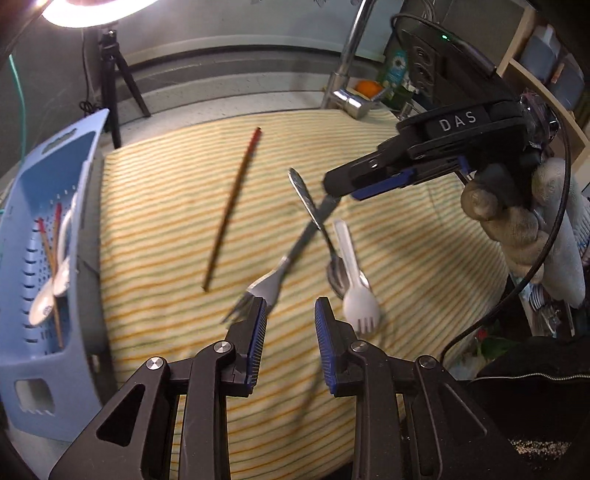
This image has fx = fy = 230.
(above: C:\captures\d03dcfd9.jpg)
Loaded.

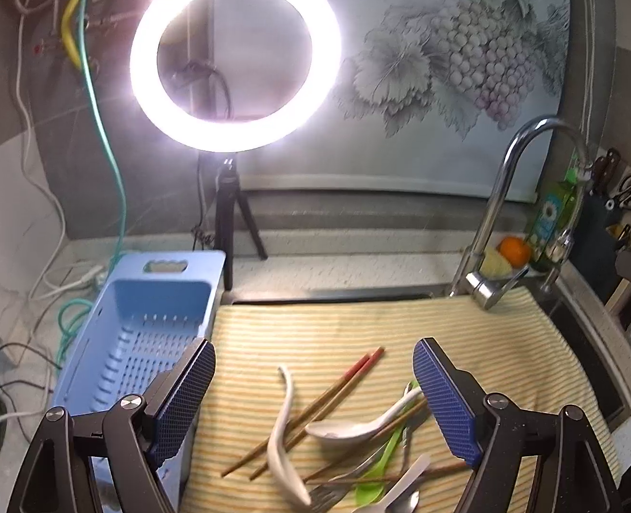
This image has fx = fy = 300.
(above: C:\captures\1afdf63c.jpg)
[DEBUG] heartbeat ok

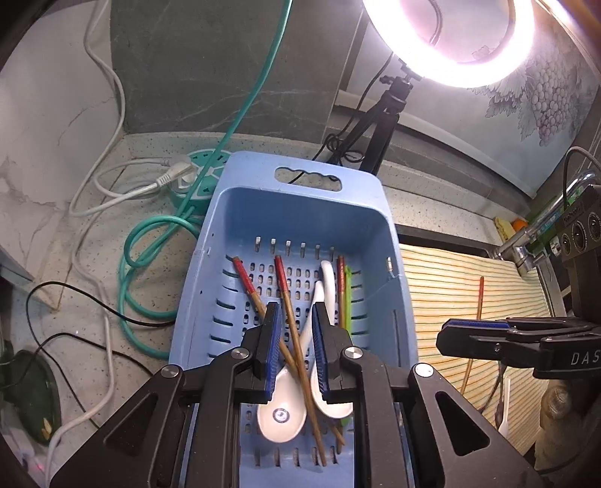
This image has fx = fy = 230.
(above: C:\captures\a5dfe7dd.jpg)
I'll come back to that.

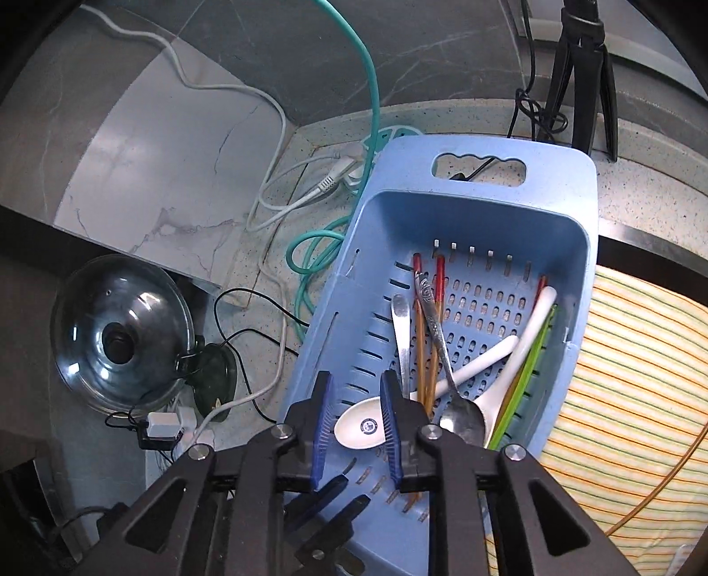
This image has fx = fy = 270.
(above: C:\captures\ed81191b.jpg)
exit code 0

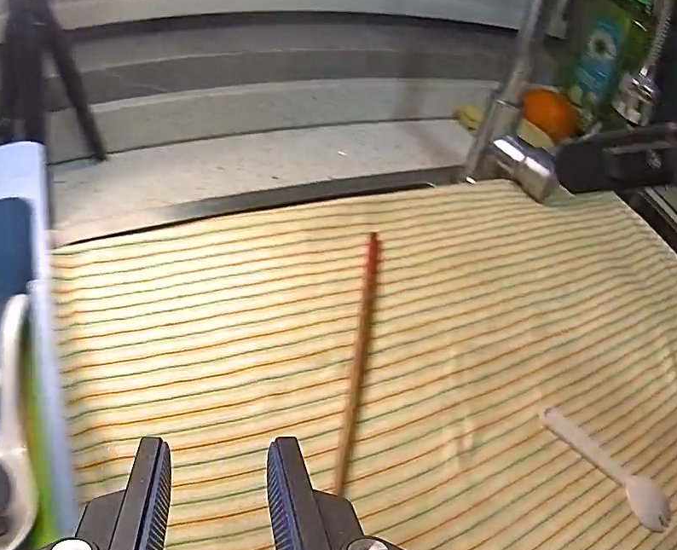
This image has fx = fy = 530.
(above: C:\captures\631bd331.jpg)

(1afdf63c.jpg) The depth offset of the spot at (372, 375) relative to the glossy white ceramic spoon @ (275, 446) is 8.9cm.
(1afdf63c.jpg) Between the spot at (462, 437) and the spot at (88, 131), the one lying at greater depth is the spot at (88, 131).
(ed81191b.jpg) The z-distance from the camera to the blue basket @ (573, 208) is 12.6cm.
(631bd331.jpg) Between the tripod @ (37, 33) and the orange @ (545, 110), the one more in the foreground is the tripod.
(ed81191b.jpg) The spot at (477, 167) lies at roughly 26.2cm from the camera.
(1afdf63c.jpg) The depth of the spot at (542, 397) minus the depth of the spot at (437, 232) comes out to -29.0cm.
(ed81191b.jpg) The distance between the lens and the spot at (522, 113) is 20.7cm.
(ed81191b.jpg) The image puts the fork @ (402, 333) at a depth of 23.6cm.
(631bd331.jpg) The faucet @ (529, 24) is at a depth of 38.8cm.
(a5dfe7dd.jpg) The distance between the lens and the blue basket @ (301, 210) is 23.5cm.
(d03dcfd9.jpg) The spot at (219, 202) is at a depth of 21.1cm.
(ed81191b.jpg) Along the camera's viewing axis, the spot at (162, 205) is 27.6cm out.
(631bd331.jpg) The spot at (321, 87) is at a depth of 50.3cm.
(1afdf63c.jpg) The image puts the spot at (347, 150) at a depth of 51.2cm.
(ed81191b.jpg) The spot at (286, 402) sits 20.3cm from the camera.
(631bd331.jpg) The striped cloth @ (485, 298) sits 34.4cm from the camera.
